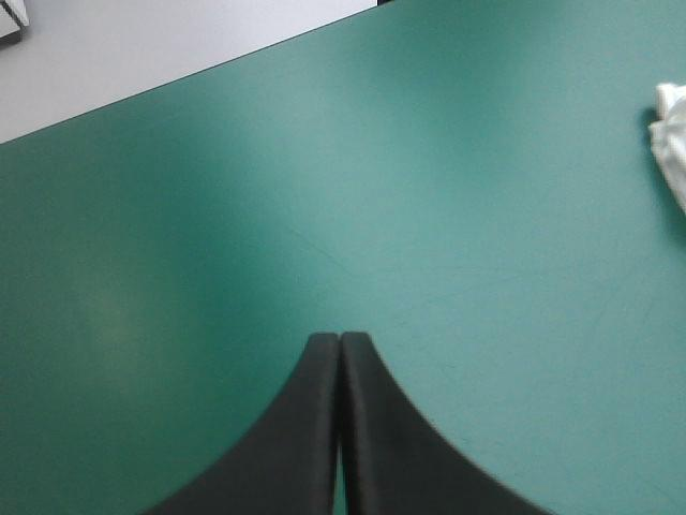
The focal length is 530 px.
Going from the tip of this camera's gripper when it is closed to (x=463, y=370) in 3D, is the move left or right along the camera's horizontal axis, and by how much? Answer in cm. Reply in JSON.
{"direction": "right", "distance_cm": 10.0}

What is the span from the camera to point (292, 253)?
1.657 ft

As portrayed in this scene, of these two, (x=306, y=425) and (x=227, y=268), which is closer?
(x=306, y=425)

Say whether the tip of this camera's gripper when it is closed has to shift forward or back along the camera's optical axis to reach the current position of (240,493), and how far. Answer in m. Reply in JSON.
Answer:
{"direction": "back", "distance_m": 0.058}

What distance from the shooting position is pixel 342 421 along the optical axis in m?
0.100

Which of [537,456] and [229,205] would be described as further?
[229,205]

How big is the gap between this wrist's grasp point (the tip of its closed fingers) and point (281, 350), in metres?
0.353

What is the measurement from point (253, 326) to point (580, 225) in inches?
12.11

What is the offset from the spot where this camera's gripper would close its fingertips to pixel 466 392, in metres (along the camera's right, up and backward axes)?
(0.101, -0.097, -0.305)

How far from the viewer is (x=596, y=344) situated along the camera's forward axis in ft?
1.412

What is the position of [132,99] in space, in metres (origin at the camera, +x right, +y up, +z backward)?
(-0.244, 0.156, -0.632)

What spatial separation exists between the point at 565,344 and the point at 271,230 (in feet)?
0.920

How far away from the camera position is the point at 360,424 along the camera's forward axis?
0.080 meters

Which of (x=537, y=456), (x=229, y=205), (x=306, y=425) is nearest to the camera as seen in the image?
(x=306, y=425)

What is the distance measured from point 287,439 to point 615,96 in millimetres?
571

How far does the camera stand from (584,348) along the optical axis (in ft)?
1.413

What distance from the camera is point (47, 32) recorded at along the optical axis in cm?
203.7

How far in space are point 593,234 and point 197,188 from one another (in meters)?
0.386

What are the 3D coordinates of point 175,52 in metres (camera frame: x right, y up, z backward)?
(-0.577, 0.633, -1.885)

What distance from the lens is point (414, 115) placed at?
564 millimetres

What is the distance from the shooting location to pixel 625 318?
0.438m

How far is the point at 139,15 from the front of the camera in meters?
2.004

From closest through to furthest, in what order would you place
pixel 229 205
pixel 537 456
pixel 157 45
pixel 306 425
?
1. pixel 306 425
2. pixel 537 456
3. pixel 229 205
4. pixel 157 45

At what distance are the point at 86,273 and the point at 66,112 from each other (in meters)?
1.535

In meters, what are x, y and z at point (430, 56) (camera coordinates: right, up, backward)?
(0.103, 0.197, -0.600)

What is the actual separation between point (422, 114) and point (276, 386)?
0.314 meters

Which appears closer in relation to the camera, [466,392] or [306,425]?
[306,425]
